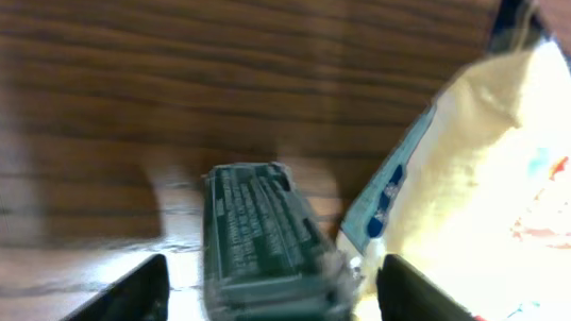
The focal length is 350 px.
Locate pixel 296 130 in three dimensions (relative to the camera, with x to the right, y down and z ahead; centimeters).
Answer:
(0.3, -1.0, 11.3)

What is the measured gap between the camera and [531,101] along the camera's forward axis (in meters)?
0.083

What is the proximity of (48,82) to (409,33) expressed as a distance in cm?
11.2

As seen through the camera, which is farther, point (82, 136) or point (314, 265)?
point (82, 136)

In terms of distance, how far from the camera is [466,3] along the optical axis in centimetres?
12.7

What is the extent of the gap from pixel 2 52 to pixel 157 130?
0.040m

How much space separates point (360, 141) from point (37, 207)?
0.333 ft

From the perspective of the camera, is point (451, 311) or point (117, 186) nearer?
point (451, 311)

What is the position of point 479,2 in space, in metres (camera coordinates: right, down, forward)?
(0.071, -0.058, 0.128)

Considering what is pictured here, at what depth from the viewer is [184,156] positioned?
101 mm

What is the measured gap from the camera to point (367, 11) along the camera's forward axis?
112mm

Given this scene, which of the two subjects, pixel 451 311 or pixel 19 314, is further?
pixel 19 314

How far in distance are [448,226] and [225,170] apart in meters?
0.063

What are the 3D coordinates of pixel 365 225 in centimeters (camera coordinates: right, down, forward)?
(2.5, 2.0, 11.0)

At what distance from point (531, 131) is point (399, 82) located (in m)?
0.049

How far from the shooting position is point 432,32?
124mm

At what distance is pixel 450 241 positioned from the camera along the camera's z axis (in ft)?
0.306

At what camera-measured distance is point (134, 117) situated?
9.3 centimetres

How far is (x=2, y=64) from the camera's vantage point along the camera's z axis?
7.8 cm

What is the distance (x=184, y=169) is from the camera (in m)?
0.102

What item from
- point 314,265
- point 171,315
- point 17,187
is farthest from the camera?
point 171,315

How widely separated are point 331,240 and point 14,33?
0.113 metres

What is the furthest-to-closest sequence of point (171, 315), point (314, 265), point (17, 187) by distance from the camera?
point (171, 315) > point (17, 187) > point (314, 265)
